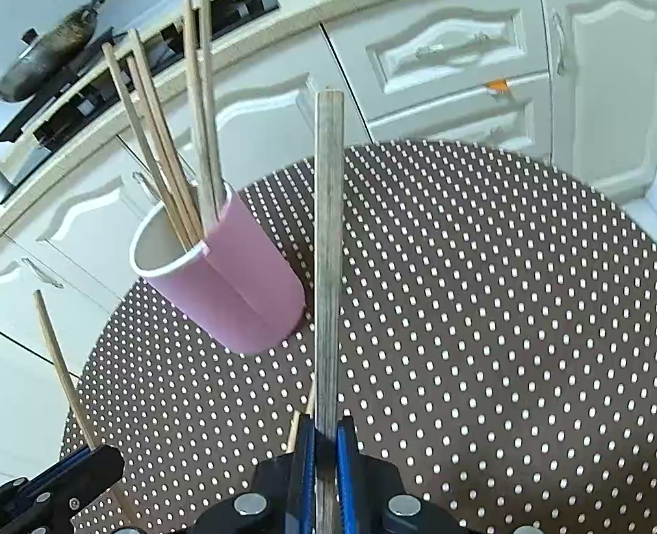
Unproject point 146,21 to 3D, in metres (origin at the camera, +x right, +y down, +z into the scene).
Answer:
(-0.442, -0.638, 0.795)

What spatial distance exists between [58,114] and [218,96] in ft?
1.435

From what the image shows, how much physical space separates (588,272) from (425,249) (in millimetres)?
119

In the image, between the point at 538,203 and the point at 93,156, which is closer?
the point at 538,203

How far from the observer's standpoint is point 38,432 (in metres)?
0.921

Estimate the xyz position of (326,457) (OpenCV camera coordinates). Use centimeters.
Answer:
(0.0, 5.4, 10.5)

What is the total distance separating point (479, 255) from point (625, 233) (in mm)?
116

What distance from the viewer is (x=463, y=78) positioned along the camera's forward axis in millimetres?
657

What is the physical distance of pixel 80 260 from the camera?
0.820 meters

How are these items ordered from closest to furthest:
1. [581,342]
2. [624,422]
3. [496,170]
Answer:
[624,422]
[581,342]
[496,170]

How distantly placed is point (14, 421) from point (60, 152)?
81.6 centimetres

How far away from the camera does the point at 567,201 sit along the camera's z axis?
0.869ft

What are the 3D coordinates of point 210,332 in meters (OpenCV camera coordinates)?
(-0.085, 0.046, 0.276)

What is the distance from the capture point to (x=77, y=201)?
2.308ft

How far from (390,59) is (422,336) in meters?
0.551

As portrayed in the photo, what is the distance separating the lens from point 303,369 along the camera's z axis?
0.265 meters

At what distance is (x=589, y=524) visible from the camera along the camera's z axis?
143 millimetres

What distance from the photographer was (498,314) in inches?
9.31

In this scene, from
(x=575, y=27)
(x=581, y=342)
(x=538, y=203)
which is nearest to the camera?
(x=581, y=342)

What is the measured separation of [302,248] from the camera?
335mm

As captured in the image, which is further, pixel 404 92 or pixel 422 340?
pixel 404 92

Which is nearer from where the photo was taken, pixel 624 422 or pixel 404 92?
pixel 624 422

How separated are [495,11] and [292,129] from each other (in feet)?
1.418
